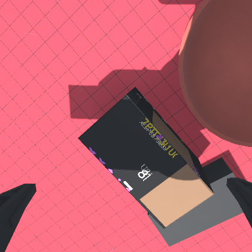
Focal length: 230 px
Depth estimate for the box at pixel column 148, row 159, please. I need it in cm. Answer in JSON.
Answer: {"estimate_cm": 13.8}
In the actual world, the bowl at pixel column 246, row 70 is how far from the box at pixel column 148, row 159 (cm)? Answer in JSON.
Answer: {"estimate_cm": 10.1}
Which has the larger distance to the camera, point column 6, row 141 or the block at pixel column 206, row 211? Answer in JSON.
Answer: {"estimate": "point column 6, row 141"}
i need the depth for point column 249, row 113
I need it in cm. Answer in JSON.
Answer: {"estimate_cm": 17.2}
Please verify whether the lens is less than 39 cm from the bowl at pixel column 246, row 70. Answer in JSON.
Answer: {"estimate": true}
